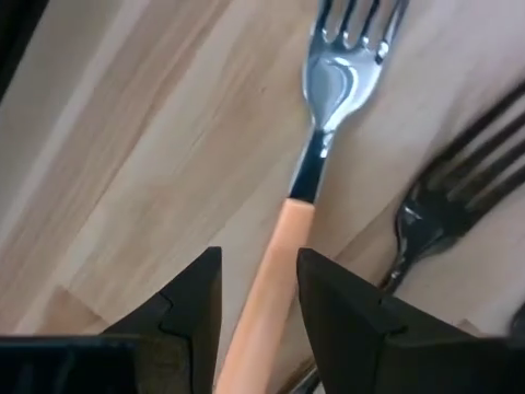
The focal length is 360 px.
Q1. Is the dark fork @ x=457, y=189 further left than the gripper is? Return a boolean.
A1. false

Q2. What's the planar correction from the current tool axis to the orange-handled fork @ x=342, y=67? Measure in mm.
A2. right 25 millimeters, then up 57 millimeters

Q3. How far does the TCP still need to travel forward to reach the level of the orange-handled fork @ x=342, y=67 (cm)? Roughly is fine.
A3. about 2 centimeters

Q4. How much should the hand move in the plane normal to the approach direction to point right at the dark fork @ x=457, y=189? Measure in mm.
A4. right 62 millimeters, then up 21 millimeters

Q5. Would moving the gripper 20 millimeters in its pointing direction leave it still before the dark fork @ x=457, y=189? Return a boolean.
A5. false

